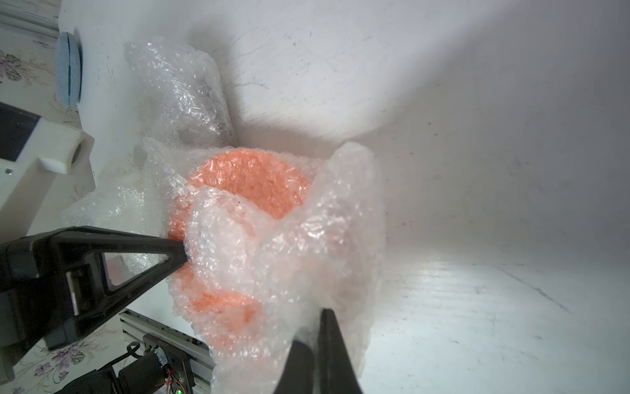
**Roughly how much farther back than the spot at (482,249) is the spot at (387,284)?
a: 15 millimeters
b: 3 millimeters
c: 7 millimeters
d: 33 millimeters**
d

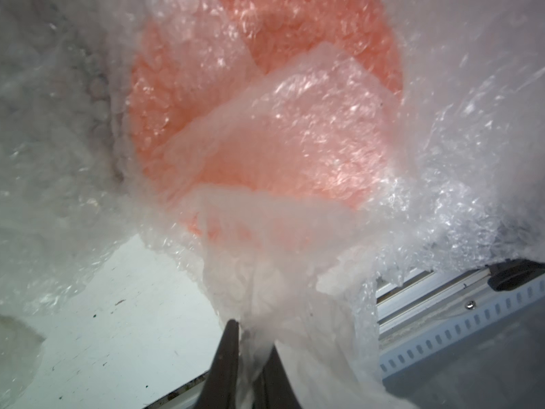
**Roughly how much farther back than the spot at (123,331) is the spot at (484,285)?
a: 84 millimeters
b: 54 millimeters
c: 132 millimeters
d: 206 millimeters**
b

